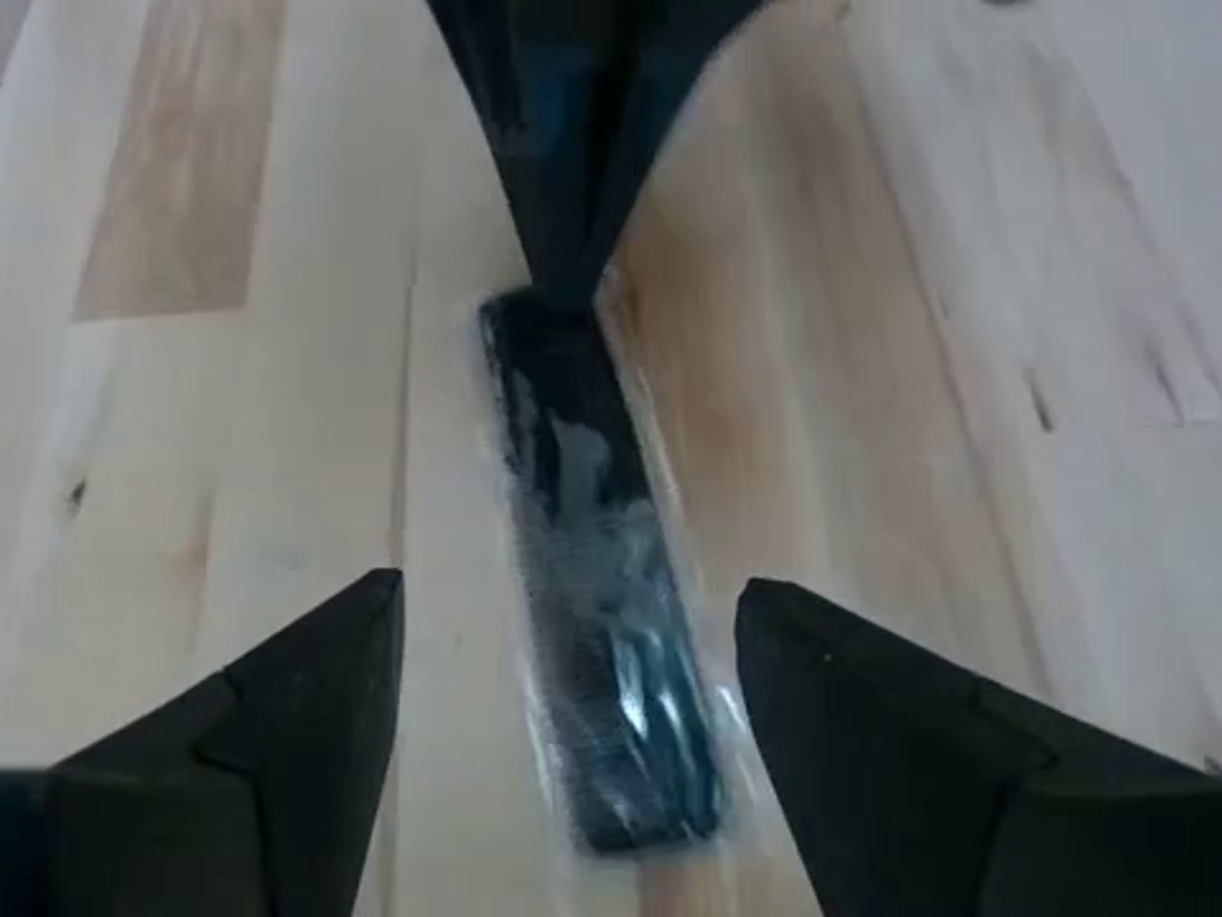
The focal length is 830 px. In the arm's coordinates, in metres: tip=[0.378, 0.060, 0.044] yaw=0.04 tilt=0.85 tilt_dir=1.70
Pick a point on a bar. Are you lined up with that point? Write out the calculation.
Bar: at (599, 612)
Where the gripper would land if lowered vertically: (578, 694)
Error right in the picture ≈ 0.006 m
Error up in the picture ≈ 0.016 m
Picture right, in the arm's axes = (cos(yaw), sin(yaw)) = (cos(0.04), sin(0.04)) = (0.999, 0.040)
Picture up, in the arm's axes = (-sin(yaw), cos(yaw)) = (-0.040, 0.999)
Move = error right · picture right + error up · picture up = 0.006 · (0.999, 0.040) + 0.016 · (-0.040, 0.999) = (0.005, 0.016) m
Goal = tip + move = (0.378, 0.060) + (0.005, 0.016) = (0.383, 0.076) m
Length of the move = √(0.005² + 0.016²) = 0.017 m
Lined up (within 0.02 m)? 0.017 < 0.02, so yes
